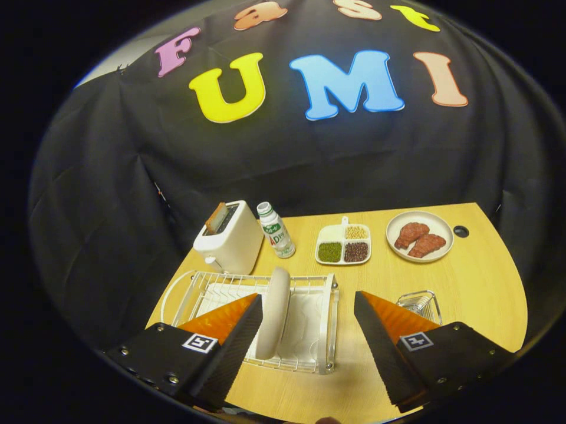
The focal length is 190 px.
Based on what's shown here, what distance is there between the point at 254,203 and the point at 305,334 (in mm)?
661

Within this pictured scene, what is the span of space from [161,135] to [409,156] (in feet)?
3.533

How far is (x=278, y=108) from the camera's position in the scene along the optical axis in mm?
595

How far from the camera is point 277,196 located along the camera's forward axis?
827 mm

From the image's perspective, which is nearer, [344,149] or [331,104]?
[331,104]

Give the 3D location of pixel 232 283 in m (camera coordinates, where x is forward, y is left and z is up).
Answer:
(0.523, 0.157, -0.238)

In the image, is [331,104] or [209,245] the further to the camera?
[331,104]

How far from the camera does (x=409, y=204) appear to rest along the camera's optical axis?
2.302ft

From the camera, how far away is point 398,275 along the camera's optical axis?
39.3 centimetres

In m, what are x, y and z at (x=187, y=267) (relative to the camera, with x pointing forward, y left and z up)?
(0.681, 0.390, -0.243)

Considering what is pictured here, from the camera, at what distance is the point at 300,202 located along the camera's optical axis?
2.706ft

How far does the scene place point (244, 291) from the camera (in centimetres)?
48.3

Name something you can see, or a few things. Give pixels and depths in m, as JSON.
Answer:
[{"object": "dish rack", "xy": [325, 330], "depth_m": 0.263}]

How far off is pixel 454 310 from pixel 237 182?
89.8 centimetres

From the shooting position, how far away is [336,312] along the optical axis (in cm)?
36.1

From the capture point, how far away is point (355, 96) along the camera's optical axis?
0.509 metres

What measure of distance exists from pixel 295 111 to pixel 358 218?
19.35 inches
